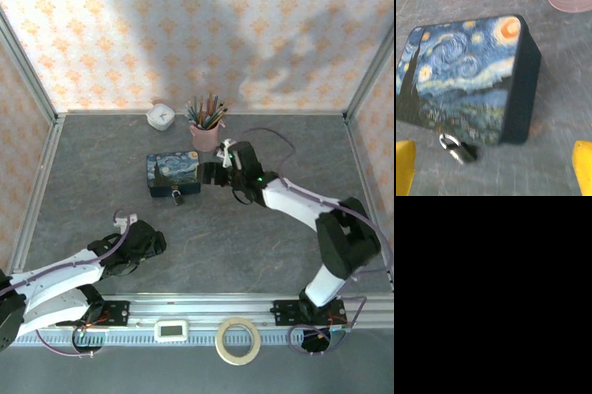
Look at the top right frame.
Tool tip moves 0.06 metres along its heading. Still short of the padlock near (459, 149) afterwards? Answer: Yes
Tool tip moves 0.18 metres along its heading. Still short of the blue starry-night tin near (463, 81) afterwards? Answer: No
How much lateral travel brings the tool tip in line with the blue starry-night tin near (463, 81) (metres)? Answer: left 0.030
